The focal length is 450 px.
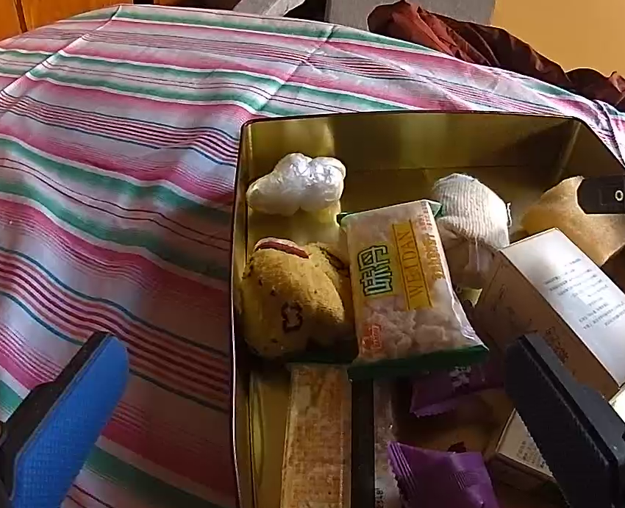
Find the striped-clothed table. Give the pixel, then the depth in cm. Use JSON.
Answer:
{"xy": [61, 145], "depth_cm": 35.3}

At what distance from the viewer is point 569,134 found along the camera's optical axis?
1.044ft

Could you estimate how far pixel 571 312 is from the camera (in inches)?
7.37

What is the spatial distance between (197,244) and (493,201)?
19.1cm

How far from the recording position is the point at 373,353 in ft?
0.62

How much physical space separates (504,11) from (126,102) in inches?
32.56

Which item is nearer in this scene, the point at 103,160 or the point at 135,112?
the point at 103,160

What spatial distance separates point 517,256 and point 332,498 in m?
0.14

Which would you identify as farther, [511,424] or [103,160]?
[103,160]

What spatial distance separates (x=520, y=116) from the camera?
0.31m

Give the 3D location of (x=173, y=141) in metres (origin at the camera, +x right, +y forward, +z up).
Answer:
(-0.118, 0.358, 0.093)

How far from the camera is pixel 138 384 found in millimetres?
219

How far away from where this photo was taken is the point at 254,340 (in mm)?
210

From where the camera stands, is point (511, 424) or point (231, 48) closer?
point (511, 424)

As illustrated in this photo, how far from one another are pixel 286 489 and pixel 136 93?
394 mm

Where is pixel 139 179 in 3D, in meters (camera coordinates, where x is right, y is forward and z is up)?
(-0.134, 0.326, 0.055)

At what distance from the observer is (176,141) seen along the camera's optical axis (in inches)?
14.09

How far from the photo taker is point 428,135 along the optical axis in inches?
12.54
